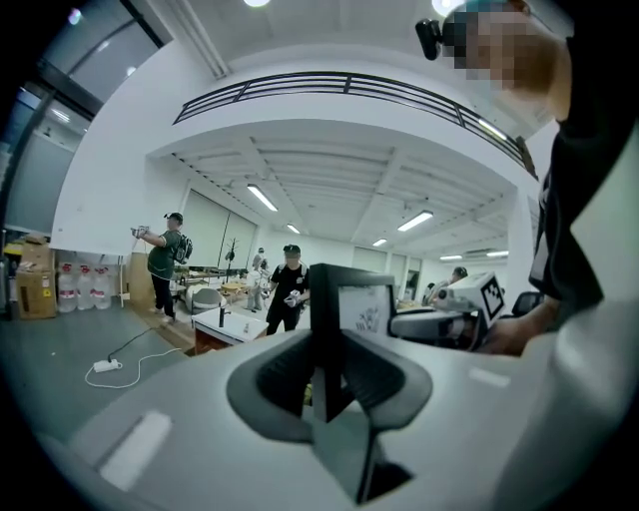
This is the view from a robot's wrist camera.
<question>please estimate depth for the spot at pixel (277, 245)
No need to be exact.</question>
<answer>5.5 m or so.</answer>
<question>So which is further, the spot at pixel (459, 200) or the spot at pixel (335, 148)?</question>
<answer>The spot at pixel (459, 200), by depth.</answer>
<question>Which one is closer up, the spot at pixel (199, 191) or the spot at pixel (357, 171)?</question>
<answer>The spot at pixel (357, 171) is in front.</answer>
<question>Tell me by how much the spot at pixel (268, 231) is farther from the camera than the spot at pixel (366, 212). No need to be exact.</question>
<answer>Around 2.2 m, I think.</answer>
